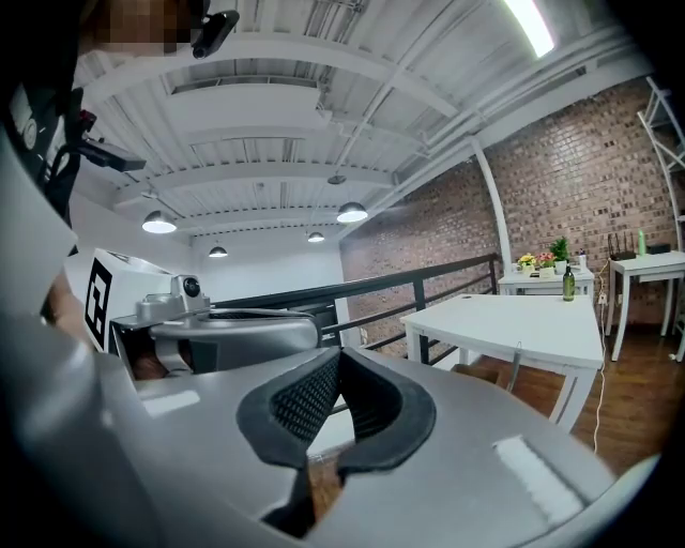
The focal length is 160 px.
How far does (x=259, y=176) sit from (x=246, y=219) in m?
2.09

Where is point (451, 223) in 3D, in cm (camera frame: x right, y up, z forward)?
(160.2, 72.2, 211.5)

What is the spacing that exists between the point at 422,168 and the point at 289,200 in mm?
2978

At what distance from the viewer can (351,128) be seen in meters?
1.65

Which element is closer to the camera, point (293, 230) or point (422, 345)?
point (422, 345)

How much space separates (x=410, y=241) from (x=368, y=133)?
1.99m

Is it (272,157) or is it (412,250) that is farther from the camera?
(412,250)

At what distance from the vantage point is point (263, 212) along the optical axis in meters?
3.94

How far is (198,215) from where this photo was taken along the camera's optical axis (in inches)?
129.70

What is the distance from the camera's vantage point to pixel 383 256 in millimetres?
3867

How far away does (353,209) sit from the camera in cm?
223.5

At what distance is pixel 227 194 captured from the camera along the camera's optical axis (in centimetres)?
282.3

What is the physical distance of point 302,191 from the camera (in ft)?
10.86

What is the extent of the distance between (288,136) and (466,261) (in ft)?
7.23

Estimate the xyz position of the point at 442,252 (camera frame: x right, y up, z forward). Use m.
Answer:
(1.567, 0.309, 2.338)

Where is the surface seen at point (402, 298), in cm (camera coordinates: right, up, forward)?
(127.8, -57.5, 336.4)

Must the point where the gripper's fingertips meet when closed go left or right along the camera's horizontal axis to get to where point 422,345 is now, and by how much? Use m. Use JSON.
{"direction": "right", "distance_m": 0.556}

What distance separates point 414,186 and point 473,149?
1180 mm

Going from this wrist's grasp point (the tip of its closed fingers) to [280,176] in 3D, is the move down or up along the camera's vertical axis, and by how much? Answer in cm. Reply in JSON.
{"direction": "up", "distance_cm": 155.6}

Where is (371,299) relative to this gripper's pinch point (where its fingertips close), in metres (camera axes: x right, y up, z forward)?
(0.827, -0.752, 4.533)

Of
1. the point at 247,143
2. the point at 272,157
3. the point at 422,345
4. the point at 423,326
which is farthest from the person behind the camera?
the point at 272,157

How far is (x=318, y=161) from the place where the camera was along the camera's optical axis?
2.40 m

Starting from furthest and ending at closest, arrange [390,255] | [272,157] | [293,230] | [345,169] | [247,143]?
[293,230]
[390,255]
[345,169]
[272,157]
[247,143]

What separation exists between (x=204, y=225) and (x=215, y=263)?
5.327 ft

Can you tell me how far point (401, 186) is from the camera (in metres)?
2.75

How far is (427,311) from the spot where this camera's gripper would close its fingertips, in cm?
84.2
